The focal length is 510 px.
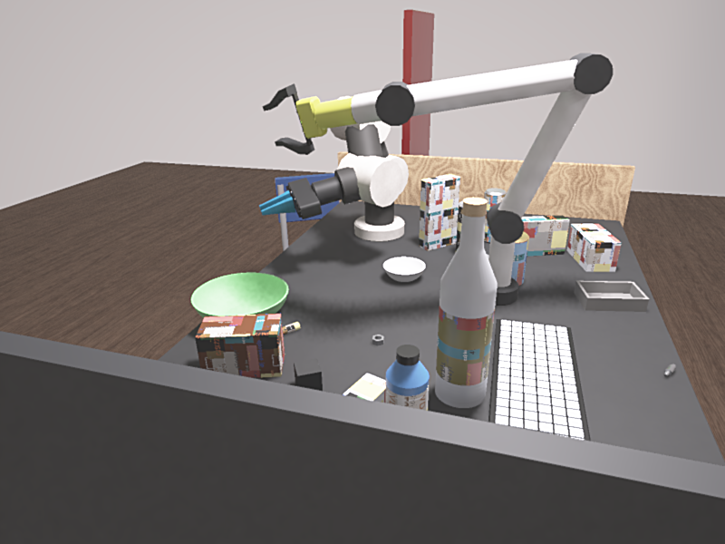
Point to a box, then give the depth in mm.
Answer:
(594, 247), 1131 mm

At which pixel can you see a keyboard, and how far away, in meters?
[536,380], 0.778 meters

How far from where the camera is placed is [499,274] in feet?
3.302

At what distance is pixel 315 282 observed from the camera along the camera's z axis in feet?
3.711

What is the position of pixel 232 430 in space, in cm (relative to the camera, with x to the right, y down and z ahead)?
(-7.4, 9.0, 28.9)

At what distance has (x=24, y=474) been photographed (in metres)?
0.378

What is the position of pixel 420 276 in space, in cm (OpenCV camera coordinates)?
(13.1, 1.1, 114.7)

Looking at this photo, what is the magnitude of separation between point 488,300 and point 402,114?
1.065 ft

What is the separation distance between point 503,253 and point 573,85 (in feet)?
1.038

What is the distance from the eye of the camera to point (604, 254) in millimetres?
1137

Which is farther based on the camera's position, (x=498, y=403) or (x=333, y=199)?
(x=333, y=199)

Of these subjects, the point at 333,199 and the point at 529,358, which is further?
the point at 333,199

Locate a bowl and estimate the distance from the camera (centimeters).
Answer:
[404,268], 116.7 centimeters

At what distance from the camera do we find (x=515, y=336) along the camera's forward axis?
0.884 m

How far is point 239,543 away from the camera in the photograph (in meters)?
0.333

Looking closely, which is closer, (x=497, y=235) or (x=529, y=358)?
(x=529, y=358)

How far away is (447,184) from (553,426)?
69.4 centimetres

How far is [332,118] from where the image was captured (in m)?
0.865

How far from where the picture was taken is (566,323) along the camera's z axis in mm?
955

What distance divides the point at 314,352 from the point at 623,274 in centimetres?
72.8
